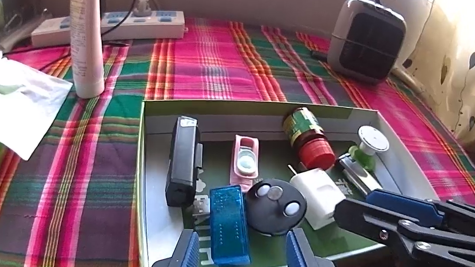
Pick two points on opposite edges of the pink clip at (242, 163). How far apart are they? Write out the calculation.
Actual size: about 1.9 cm
Endpoints: (231, 162), (257, 166)
Apparent size = sqrt((257 - 231)^2 + (166 - 162)^2) = 26 px
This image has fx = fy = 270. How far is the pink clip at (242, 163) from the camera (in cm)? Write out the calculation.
Depth = focal length * actual size / apparent size = 270 * 1.9 / 26 = 19.7 cm
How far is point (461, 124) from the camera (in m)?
0.459
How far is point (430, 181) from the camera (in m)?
0.268
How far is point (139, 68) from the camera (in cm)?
29.5
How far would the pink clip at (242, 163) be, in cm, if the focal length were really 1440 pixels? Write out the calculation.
Depth = focal length * actual size / apparent size = 1440 * 1.9 / 26 = 105.2 cm
